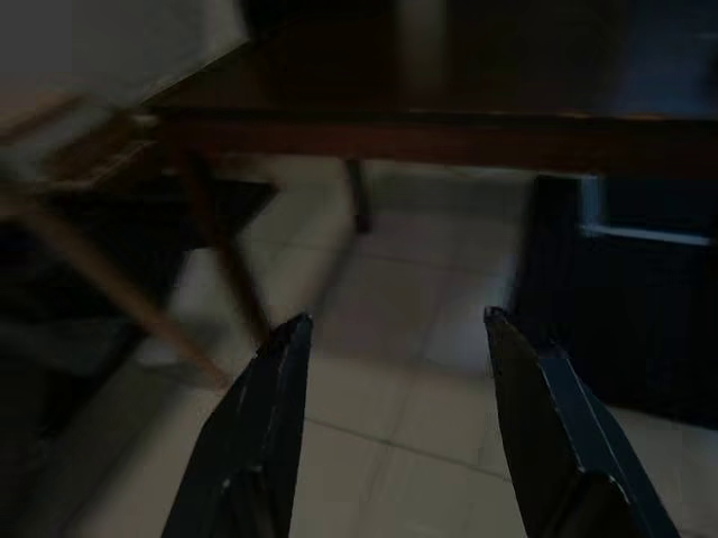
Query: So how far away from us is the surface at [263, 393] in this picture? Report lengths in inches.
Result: It's about 3.2 inches away.
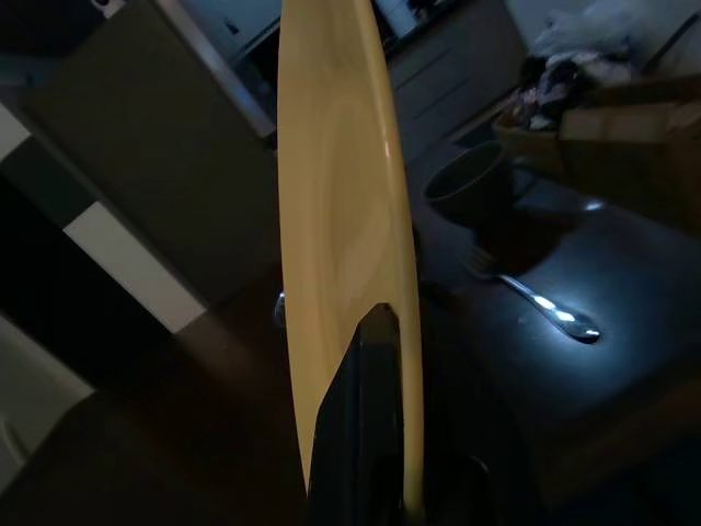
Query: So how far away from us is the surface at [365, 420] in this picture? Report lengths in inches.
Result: It's about 2.7 inches away.
